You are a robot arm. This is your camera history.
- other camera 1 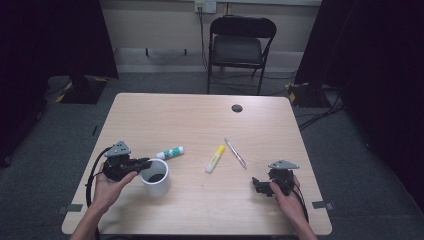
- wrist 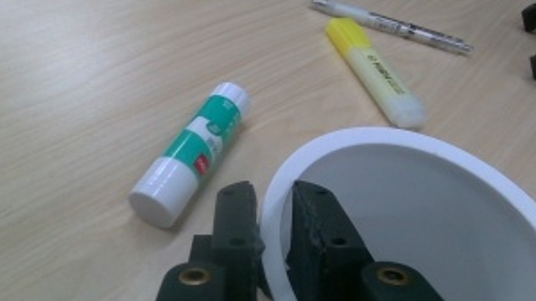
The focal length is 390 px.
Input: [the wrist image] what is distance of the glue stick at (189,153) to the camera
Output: 7.9 in
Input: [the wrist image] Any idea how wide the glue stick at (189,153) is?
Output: 1.0 in
